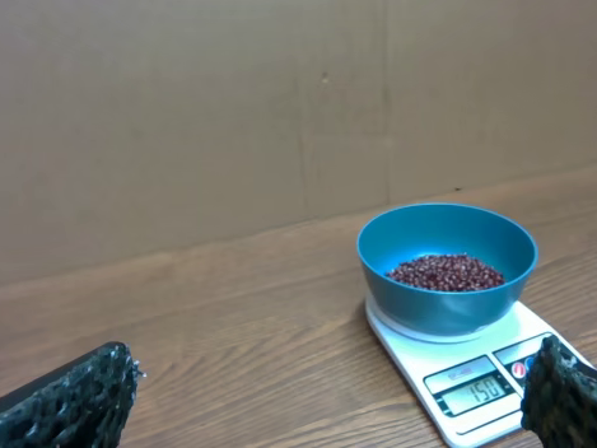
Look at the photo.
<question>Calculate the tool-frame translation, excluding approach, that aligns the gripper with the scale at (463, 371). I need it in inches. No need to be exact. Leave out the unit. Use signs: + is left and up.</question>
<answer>[-4, -8]</answer>
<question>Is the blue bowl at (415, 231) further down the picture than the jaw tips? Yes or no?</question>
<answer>No.</answer>
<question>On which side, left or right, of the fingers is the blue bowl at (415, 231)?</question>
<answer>right</answer>
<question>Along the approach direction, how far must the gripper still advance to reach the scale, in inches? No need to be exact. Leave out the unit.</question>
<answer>8</answer>
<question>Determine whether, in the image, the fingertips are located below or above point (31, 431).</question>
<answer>Above.</answer>
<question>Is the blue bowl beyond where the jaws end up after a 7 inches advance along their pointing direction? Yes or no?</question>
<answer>Yes.</answer>
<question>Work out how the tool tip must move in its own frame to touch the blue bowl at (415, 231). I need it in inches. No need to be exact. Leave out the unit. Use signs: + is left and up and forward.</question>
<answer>[-4, -6, 14]</answer>
